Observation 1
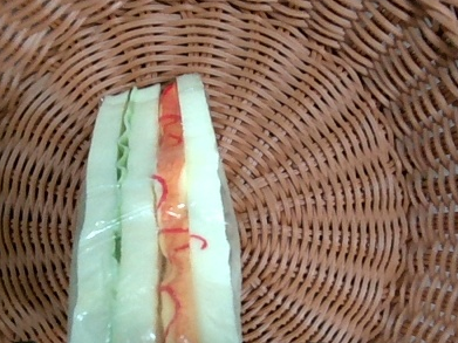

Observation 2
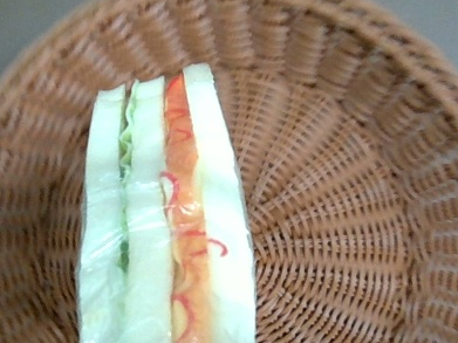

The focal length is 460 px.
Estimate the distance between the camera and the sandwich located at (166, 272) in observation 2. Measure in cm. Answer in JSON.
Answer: {"value_cm": 12.4}
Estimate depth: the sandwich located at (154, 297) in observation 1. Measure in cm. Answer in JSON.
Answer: {"value_cm": 13.4}
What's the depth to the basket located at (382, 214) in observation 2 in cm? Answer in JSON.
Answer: {"value_cm": 25.9}
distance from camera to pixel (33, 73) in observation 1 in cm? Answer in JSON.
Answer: {"value_cm": 22.0}
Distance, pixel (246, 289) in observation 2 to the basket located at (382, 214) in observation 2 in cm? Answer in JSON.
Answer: {"value_cm": 15.7}
